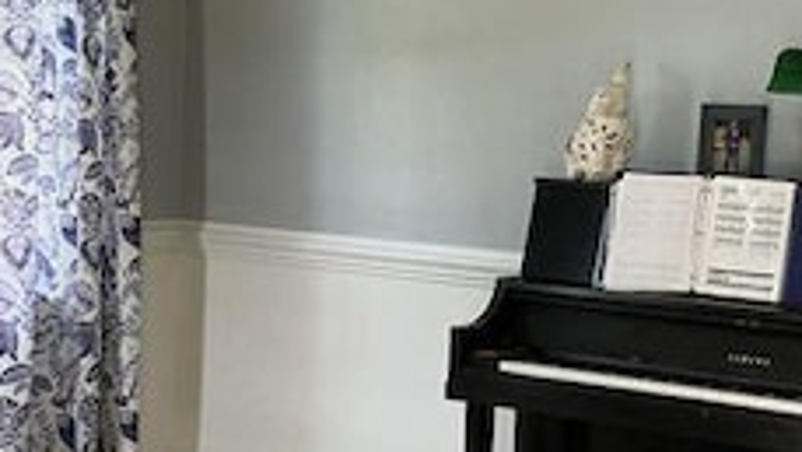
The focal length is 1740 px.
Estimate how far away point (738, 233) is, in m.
3.90
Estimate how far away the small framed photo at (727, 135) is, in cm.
418.8
